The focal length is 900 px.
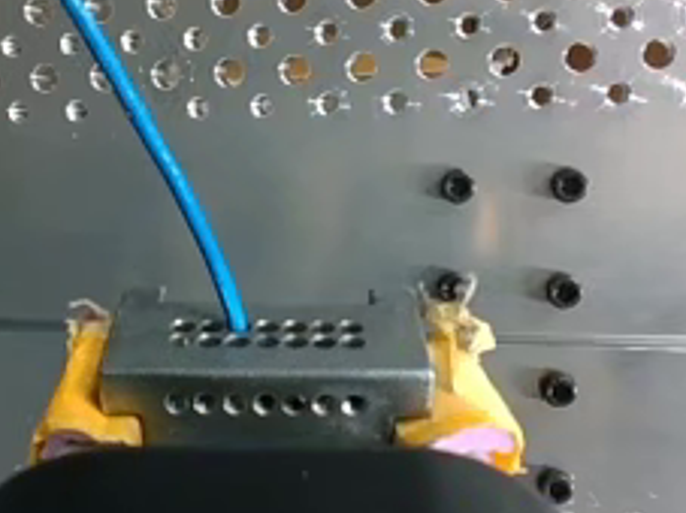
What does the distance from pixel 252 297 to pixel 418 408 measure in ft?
0.57

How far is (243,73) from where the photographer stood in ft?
0.90

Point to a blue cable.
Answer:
(143, 95)

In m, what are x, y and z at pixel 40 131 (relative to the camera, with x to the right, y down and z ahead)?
(-0.097, -0.040, 0.285)

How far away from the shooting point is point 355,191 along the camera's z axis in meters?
0.28

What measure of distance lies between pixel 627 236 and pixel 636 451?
65 mm

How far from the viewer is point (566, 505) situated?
0.28m

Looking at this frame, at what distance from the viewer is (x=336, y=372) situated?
115mm

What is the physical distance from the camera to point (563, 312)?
27.2 centimetres

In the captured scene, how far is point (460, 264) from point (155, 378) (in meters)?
0.17

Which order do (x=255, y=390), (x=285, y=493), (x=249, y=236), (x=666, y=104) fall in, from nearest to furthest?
(x=285, y=493) → (x=255, y=390) → (x=666, y=104) → (x=249, y=236)

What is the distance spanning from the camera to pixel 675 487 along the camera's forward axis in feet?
0.91

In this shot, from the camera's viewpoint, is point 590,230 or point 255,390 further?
point 590,230

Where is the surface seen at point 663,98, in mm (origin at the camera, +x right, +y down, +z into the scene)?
(87, -43, 259)

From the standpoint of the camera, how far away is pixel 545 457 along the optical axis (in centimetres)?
28.0

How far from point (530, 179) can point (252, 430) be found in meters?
0.17

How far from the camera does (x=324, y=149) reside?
273 mm

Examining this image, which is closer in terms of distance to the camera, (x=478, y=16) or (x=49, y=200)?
(x=478, y=16)

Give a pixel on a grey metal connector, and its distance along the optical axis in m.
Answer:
(261, 372), 0.114 m
